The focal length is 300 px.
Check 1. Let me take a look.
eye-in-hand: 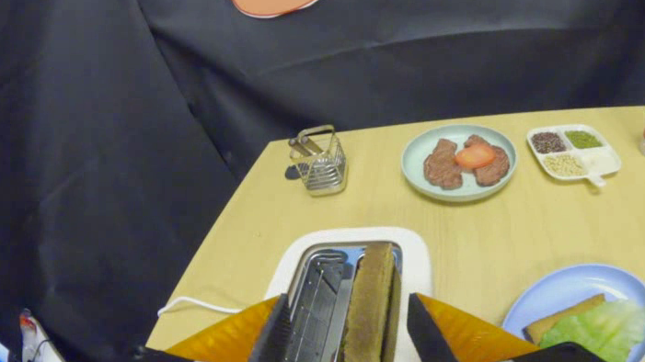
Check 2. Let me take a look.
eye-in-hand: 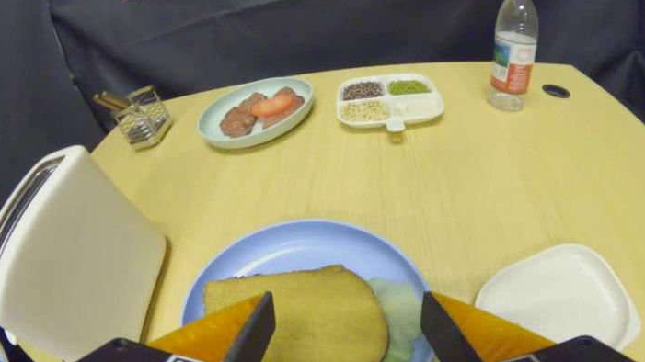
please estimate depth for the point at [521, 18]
0.265 meters
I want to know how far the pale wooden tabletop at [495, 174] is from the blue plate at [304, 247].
0.232 meters
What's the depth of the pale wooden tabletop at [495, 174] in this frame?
0.299 meters
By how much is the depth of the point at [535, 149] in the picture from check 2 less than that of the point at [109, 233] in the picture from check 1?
0.335 meters
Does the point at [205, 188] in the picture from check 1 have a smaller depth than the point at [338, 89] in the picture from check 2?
No
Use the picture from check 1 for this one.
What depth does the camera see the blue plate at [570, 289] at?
0.229 meters
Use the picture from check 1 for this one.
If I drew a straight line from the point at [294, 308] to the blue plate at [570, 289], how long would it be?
0.307 meters
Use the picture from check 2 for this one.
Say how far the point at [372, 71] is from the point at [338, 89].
0.137 meters
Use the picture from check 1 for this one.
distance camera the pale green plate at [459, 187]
0.434 meters
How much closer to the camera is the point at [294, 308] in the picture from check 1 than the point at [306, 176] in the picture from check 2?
0.172 meters
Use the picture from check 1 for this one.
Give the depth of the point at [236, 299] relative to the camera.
0.404 meters
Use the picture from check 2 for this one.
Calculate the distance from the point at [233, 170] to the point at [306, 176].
0.111 meters
